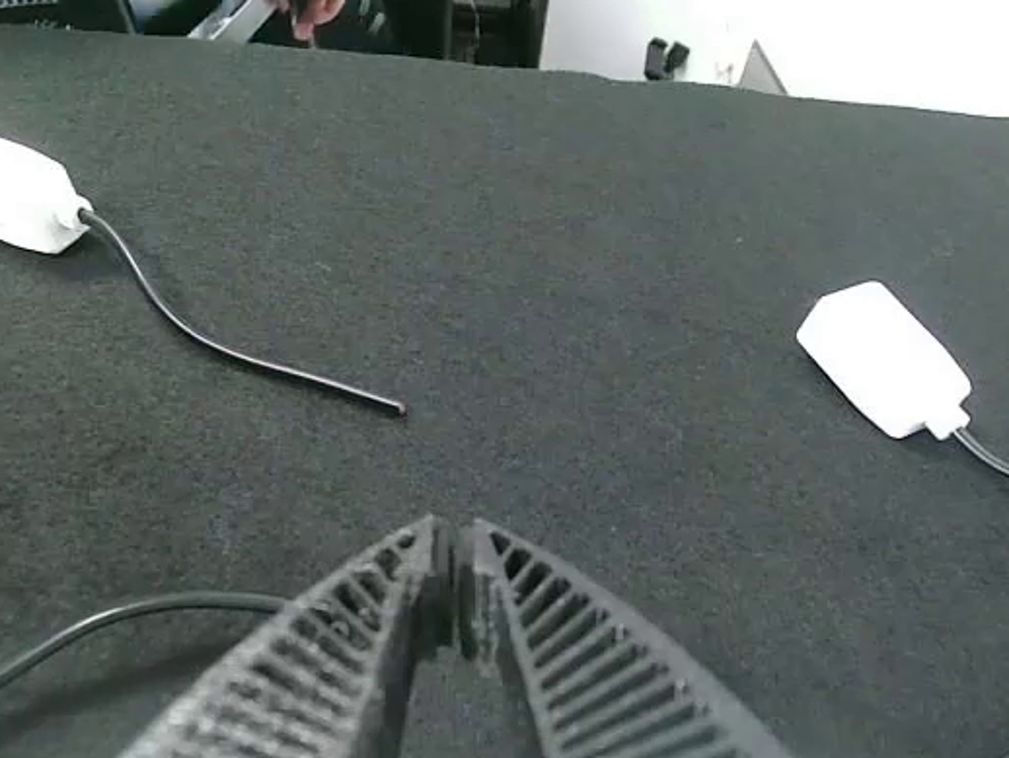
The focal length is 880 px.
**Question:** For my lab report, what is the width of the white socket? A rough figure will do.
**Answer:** Around 3 centimeters, I'd say.

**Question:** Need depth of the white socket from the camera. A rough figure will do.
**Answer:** 27 centimeters, roughly.

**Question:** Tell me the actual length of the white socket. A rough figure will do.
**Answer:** close to 6 centimeters

